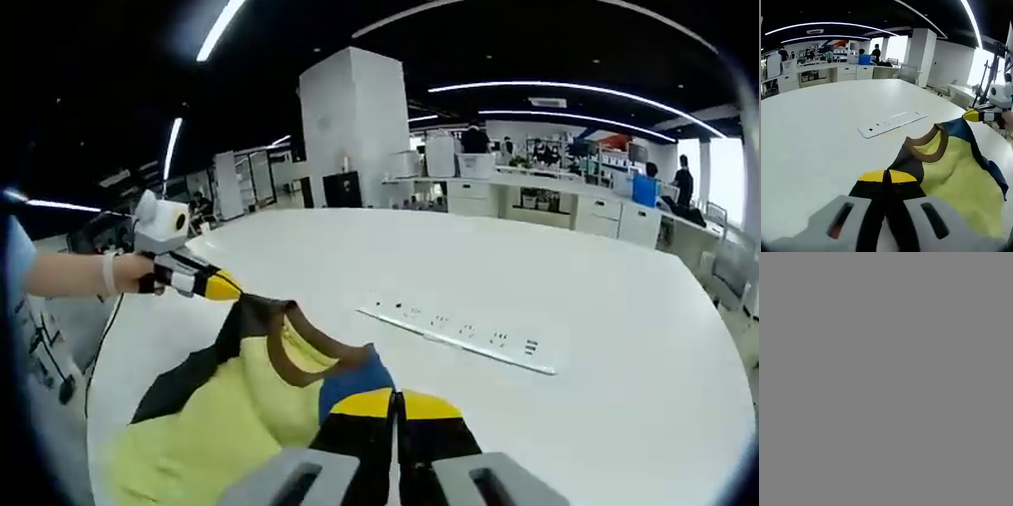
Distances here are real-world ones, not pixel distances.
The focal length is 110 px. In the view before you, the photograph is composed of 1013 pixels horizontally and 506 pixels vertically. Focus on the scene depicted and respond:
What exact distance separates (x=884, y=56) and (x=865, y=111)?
639.4 cm

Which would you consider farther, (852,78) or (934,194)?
(852,78)

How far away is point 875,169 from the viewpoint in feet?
0.69

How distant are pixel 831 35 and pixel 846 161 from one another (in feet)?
23.39

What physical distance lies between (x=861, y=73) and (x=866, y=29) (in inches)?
187.46

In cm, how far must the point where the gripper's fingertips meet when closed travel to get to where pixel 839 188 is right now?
10.7

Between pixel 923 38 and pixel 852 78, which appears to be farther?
pixel 923 38

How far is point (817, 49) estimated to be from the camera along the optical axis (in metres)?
3.87

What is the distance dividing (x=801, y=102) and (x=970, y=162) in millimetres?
671

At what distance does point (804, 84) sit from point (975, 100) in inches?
193.26

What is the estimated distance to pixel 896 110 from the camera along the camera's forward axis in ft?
1.48

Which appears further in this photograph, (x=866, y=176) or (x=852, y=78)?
(x=852, y=78)

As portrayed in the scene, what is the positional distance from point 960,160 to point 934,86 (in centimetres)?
526.5

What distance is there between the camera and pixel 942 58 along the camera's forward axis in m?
3.85

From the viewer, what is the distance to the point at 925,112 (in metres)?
0.48

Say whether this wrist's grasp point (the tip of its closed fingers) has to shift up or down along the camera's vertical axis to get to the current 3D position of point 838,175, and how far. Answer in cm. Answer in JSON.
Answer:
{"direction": "down", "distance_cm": 4.8}

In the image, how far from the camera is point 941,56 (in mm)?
3828

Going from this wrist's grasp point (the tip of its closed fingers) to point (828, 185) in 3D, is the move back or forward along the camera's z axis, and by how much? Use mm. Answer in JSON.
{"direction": "forward", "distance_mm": 32}

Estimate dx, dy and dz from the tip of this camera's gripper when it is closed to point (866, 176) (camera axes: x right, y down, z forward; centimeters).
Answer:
(-1.5, 0.0, -3.0)

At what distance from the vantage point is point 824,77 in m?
3.65

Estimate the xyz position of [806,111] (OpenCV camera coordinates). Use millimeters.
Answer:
(-303, -50, 334)

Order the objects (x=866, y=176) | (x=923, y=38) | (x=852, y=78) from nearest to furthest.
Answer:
(x=866, y=176)
(x=852, y=78)
(x=923, y=38)

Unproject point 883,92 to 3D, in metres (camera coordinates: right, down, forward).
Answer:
(-0.016, -0.190, 0.614)

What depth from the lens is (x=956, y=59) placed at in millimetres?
3404

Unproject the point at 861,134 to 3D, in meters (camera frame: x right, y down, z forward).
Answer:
(-0.068, 0.023, 0.292)

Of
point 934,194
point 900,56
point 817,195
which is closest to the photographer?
point 817,195

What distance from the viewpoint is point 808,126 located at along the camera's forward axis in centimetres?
27.5
